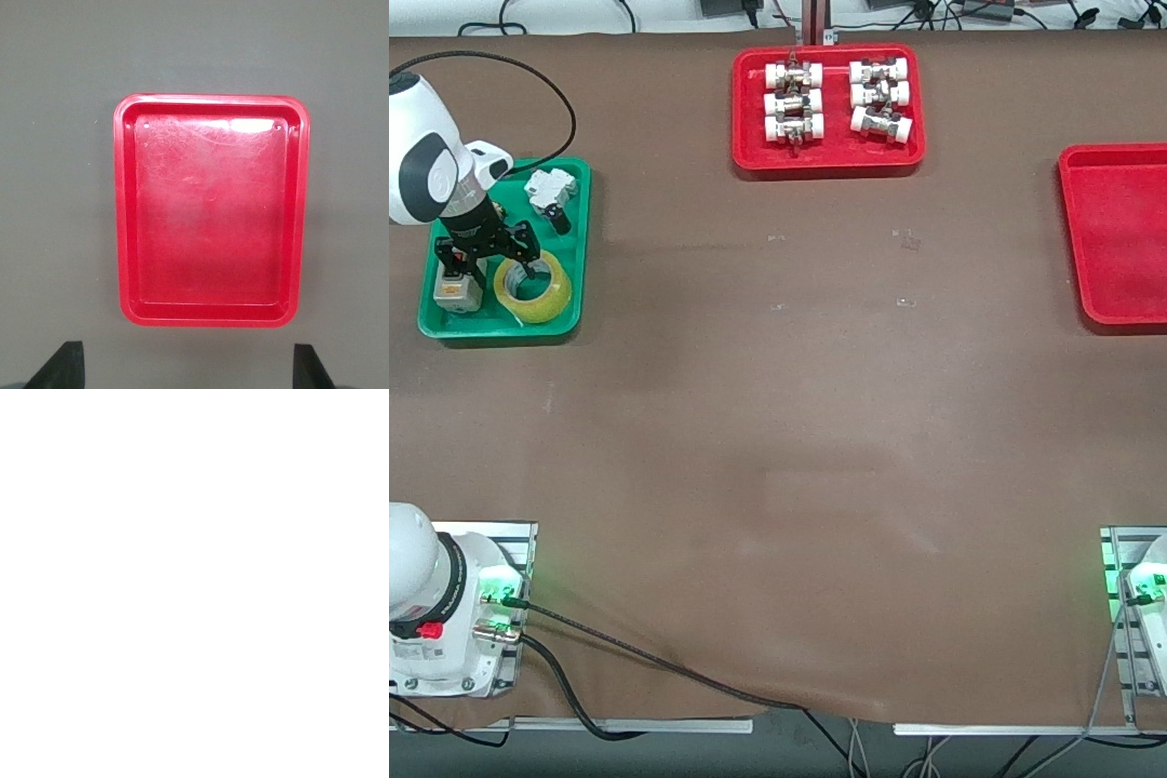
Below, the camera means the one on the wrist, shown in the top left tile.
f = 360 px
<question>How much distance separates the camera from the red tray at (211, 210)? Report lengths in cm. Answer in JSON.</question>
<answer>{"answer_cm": 52.6}</answer>
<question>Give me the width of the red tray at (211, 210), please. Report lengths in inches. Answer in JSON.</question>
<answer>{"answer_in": 10.4}</answer>
